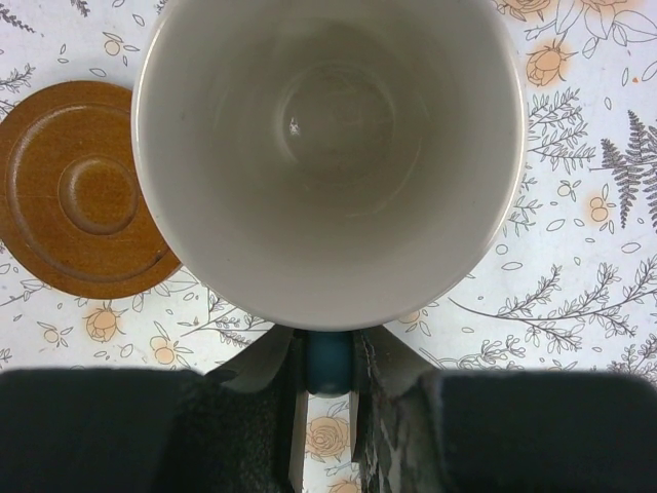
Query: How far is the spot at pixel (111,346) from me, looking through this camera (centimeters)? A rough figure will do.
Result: 22 cm
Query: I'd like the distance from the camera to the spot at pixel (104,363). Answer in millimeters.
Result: 226 mm
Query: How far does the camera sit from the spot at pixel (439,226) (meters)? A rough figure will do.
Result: 0.10 m
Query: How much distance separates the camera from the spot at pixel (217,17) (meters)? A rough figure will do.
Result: 0.09 m
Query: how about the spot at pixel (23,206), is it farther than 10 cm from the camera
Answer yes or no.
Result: yes
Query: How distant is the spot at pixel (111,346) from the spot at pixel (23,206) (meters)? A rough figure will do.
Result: 0.09 m
